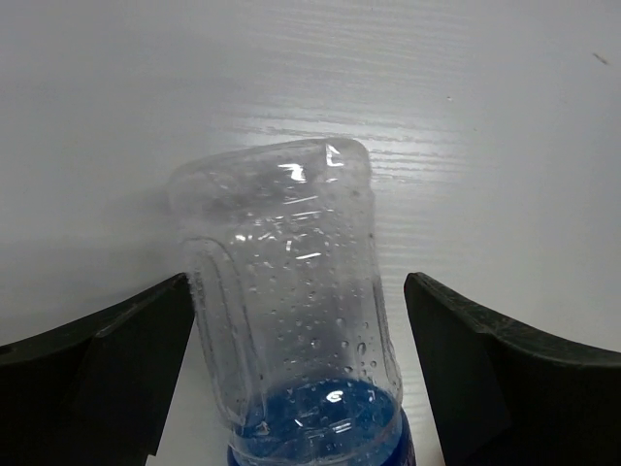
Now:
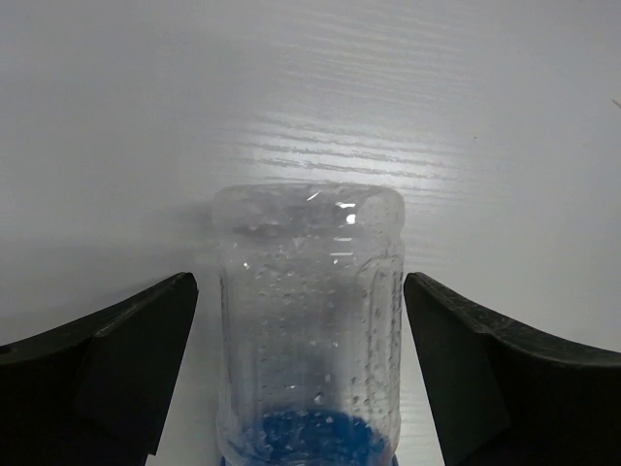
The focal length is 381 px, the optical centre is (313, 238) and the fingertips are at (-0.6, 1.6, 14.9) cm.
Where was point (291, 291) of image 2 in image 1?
[263, 267]
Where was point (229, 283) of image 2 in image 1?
[198, 267]
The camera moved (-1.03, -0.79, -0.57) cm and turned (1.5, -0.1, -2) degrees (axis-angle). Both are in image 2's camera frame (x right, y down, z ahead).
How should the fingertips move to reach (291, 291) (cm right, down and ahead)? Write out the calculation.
Match in image 1: (263, 267)
Lens distortion: small
Without the rotation = (263, 267) rotated by (-1.5, 0.1, 2) degrees = (262, 275)
Shift in x = 262 - 291 = -29 px
Pixels from centre = 262 - 313 = -51 px
Depth = (focal length * move right - pixels from centre * move ahead) / shift = (381 * (-1.03) - (-51) * (-0.57)) / (-29) = (-392.43 - 29.07) / (-29) = -421.5 / (-29) = 14.5 cm
Right of the camera = (x - centre x) * depth / focal length = (291 - 313) * 14.5 / 381 = -0.8 cm
Down from the camera = (y - centre y) * depth / focal length = (291 - 238) * 14.5 / 381 = 2.0 cm
Offset = (right, down, depth) - fingertips = (-0.8, 2.0, 14.5) - (-0.6, 1.6, 14.9) = (-0.2, 0.4, -0.4) cm
Would the fingertips close on that exact spot? yes
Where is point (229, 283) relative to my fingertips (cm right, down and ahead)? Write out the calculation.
Match in image 1: (198, 267)
Lens distortion: small
Without the rotation = (198, 267) rotated by (-1.5, 0.1, 2) degrees = (197, 273)
Shift in x = 197 - 229 = -32 px
Pixels from centre = 197 - 313 = -116 px
Depth = (focal length * move right - pixels from centre * move ahead) / shift = (381 * (-1.03) - (-116) * (-0.57)) / (-32) = (-392.43 - 66.12) / (-32) = -458.55 / (-32) = 14.3 cm
Right of the camera = (x - centre x) * depth / focal length = (229 - 313) * 14.3 / 381 = -3.2 cm
Down from the camera = (y - centre y) * depth / focal length = (283 - 238) * 14.3 / 381 = 1.7 cm
Offset = (right, down, depth) - fingertips = (-3.2, 1.7, 14.3) - (-0.6, 1.6, 14.9) = (-2.6, 0.1, -0.6) cm
Would the fingertips close on that exact spot? maybe
